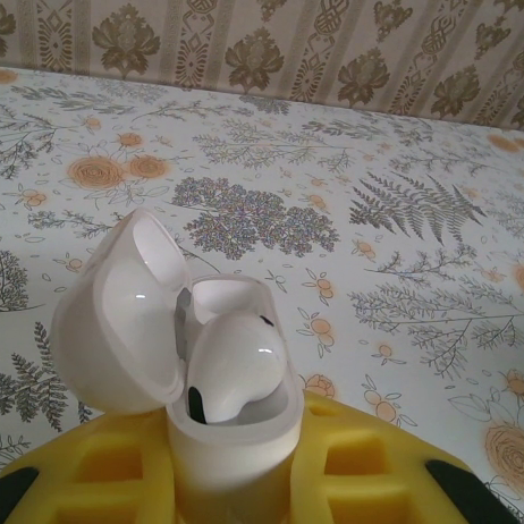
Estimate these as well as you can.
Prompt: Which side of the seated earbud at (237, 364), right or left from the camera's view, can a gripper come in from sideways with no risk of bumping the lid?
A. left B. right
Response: B.

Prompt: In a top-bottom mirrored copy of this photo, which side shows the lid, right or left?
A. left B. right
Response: A.

